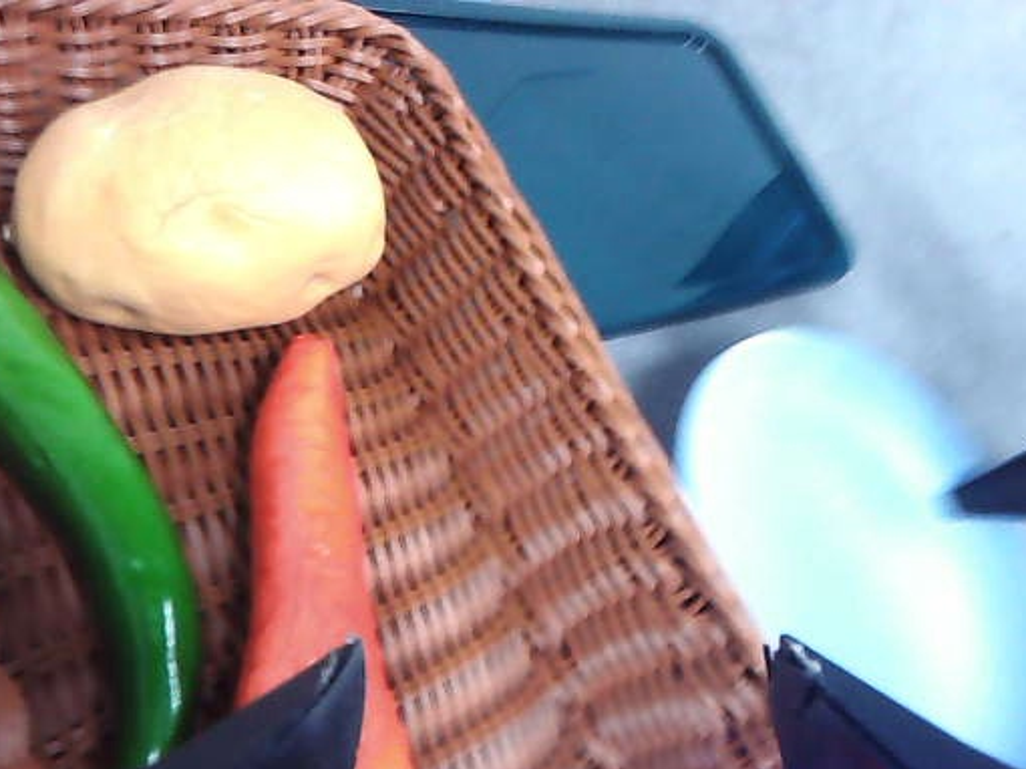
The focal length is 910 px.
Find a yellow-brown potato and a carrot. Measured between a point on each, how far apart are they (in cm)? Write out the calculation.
Yellow-brown potato: at (198, 194), depth ≈ 21.8 cm
Carrot: at (314, 546), depth ≈ 22.8 cm
Difference in the image plane ≈ 8.8 cm
Depth difference = 22.8 − 21.8 = 1.0 cm
Total distance = √(difference in the image plane² + depth difference²) = √(8.8² + 1.0²) = 8.9 cm
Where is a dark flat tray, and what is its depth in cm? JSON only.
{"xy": [656, 162], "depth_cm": 43.1}
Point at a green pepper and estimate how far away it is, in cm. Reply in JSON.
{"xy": [51, 445], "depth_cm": 20.7}
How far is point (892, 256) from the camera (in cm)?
51.1
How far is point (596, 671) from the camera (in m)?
0.27
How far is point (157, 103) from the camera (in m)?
0.22
